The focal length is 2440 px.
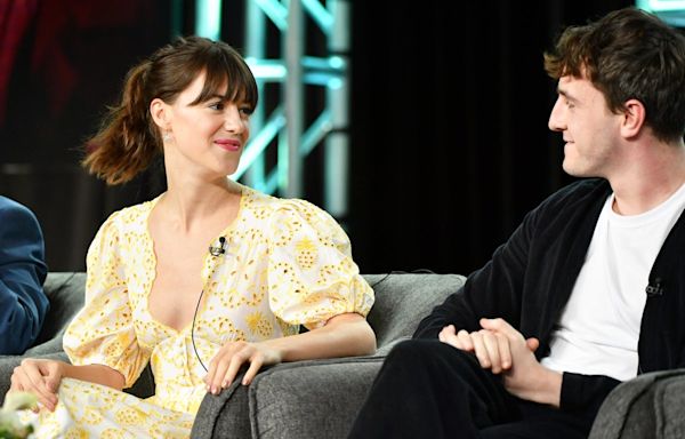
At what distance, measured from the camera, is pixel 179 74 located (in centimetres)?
493

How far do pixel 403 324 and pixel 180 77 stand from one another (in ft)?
2.33

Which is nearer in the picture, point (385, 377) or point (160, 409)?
point (385, 377)

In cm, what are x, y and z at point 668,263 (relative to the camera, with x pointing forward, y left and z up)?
(405, -54, -7)

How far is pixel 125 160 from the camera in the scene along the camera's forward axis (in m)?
5.25

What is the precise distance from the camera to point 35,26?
462 inches

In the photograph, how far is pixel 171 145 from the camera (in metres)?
5.06

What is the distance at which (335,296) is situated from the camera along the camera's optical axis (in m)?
4.64

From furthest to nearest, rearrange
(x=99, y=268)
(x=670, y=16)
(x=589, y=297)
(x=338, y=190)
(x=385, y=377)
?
(x=338, y=190) > (x=670, y=16) > (x=99, y=268) > (x=589, y=297) > (x=385, y=377)

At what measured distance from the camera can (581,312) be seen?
171 inches

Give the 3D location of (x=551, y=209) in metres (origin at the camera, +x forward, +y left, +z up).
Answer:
(4.64, -0.40, 0.02)

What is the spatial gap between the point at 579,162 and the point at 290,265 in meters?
0.66

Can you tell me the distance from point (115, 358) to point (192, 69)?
2.07 ft

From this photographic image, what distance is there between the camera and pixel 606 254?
14.2 ft

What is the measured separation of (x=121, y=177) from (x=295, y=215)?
0.55 meters

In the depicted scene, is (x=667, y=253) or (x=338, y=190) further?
(x=338, y=190)

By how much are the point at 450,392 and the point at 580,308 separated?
804mm

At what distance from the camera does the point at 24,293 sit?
5.89 metres

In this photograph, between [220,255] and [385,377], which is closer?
[385,377]

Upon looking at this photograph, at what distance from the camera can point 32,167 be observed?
464 inches

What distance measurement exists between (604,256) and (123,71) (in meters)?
7.52

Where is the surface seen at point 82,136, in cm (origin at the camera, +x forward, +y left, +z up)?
(1173, 125, 40)

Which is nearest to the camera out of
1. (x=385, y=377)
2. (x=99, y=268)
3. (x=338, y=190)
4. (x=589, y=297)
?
(x=385, y=377)
